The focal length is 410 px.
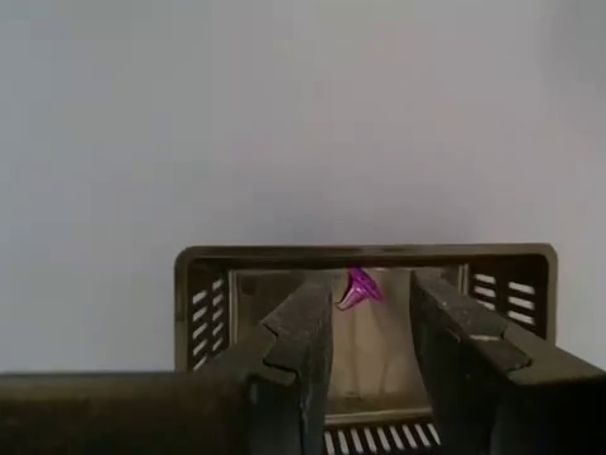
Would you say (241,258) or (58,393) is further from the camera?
(241,258)

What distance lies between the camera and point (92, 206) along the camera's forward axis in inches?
7.79

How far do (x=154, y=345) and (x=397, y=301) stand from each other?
0.121 meters

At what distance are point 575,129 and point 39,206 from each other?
0.277 m

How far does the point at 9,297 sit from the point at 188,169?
3.88 inches

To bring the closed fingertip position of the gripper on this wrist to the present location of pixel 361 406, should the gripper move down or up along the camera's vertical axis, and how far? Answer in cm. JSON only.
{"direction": "down", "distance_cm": 7.3}

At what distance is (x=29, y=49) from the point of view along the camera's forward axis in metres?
0.194

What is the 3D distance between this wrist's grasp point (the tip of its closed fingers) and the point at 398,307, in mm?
108

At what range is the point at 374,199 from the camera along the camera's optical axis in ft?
0.687

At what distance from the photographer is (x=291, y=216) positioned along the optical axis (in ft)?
0.676

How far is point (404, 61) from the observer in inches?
8.24

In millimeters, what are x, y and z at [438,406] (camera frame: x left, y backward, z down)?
(-30, -87, 39)

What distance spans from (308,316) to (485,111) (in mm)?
184

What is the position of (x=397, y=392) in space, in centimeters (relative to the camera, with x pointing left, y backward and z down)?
(-4.9, -21.0, 8.6)

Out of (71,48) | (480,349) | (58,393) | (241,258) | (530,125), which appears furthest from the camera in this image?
(530,125)

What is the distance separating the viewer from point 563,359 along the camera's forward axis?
59mm

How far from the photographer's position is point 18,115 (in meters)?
0.194

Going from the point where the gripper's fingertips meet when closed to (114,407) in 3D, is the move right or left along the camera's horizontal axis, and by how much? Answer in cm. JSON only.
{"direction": "left", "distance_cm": 3.5}

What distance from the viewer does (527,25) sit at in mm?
215

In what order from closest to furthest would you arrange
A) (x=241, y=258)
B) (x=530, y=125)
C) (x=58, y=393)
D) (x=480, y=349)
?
1. (x=58, y=393)
2. (x=480, y=349)
3. (x=241, y=258)
4. (x=530, y=125)

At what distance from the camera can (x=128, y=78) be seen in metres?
0.198

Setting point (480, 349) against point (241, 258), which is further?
point (241, 258)

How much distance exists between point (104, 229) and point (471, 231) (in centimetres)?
18.4

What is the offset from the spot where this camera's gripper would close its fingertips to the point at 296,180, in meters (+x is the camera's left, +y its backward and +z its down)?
(0.022, -0.098, -0.042)

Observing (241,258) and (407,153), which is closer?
(241,258)

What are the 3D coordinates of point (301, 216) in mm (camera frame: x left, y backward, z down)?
(1, -206, -5)

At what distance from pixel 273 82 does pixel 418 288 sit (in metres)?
0.144
